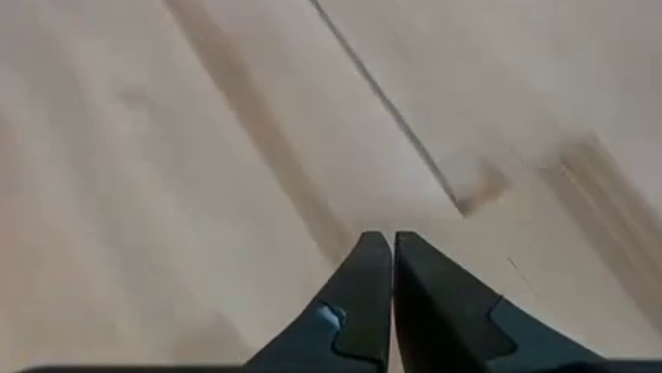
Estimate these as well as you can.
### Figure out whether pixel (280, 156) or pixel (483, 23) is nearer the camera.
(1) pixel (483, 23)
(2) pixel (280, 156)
1

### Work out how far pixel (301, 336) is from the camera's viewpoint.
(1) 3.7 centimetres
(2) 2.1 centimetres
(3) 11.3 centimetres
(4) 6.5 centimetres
4

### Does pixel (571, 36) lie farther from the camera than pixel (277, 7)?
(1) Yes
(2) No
2

